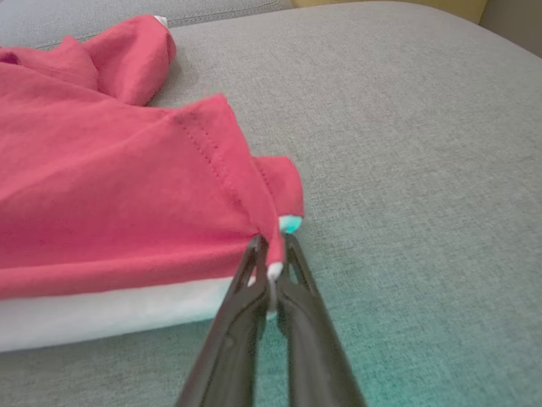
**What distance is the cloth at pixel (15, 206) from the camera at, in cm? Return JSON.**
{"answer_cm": 11.8}

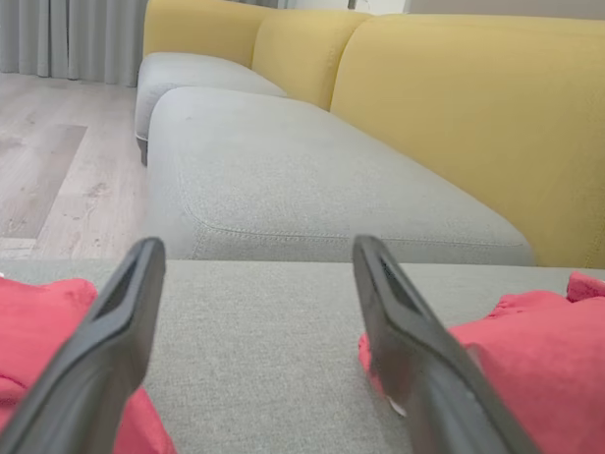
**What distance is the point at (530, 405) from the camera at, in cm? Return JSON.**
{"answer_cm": 21.9}

